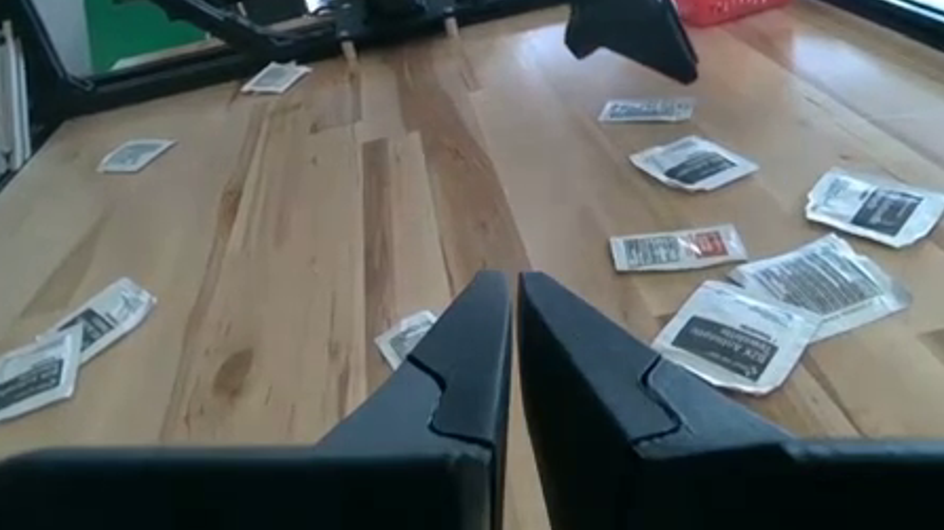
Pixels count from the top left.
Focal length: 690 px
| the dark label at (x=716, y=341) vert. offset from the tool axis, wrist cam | 106 mm down. |
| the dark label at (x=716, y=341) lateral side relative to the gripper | Right. |
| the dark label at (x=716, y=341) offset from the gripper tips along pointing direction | 147 mm. |
